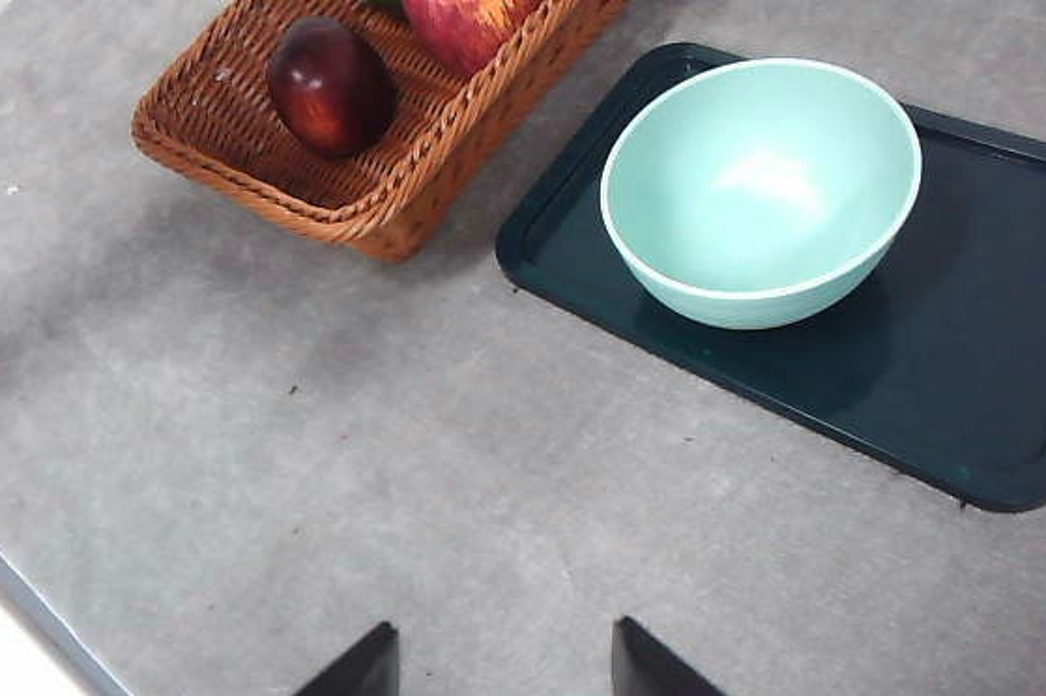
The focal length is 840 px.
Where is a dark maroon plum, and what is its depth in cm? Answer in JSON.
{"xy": [332, 88], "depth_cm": 43.0}
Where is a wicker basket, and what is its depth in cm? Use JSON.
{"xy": [253, 158], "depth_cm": 49.7}
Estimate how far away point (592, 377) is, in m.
0.380
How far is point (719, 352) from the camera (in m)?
0.364
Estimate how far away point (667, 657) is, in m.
0.107
